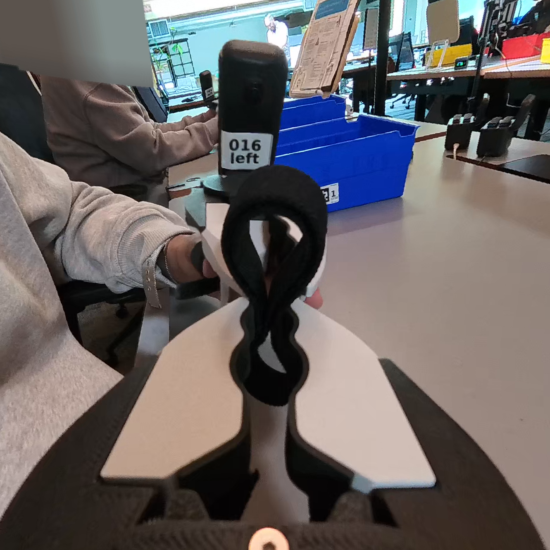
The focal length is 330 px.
1. Looking at this photo, what's the depth of the spot at (501,384)?
23 centimeters
2. Looking at this photo, what's the depth of the spot at (178,371)?
9 centimeters
3. Looking at this photo, what's the depth of the spot at (345,216)?
55 centimeters
4. Looking at this photo, what's the depth of the spot at (216,107)?
120 centimeters
5. Looking at this photo, what's the depth of the spot at (241,196)?
10 centimeters
6. Looking at this photo, what's the depth of the spot at (215,0)?
555 centimeters
7. What's the range from the camera to the spot at (450,268)?
37 centimeters
